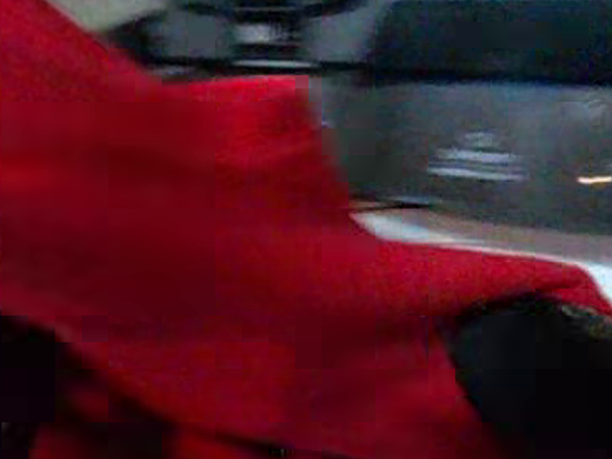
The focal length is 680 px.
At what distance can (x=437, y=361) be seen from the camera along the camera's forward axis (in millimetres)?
96

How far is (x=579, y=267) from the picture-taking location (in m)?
0.113

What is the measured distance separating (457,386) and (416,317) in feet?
0.045

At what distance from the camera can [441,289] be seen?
89 mm

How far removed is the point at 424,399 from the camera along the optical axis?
3.77 inches

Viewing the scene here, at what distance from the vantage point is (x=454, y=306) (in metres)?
0.091

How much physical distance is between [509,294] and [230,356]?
0.126 ft

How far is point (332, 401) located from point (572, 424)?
0.102 feet

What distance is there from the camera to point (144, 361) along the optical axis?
79mm

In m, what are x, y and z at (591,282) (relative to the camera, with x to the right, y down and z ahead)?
(0.042, 0.008, 0.106)

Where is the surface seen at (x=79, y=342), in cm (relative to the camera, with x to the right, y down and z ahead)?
(-2.5, 1.3, 7.3)

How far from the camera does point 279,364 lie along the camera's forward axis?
0.287ft

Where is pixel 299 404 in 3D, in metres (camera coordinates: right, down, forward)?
(-0.001, 0.024, 0.093)

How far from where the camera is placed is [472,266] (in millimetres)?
92

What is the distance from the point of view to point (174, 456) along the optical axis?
96mm
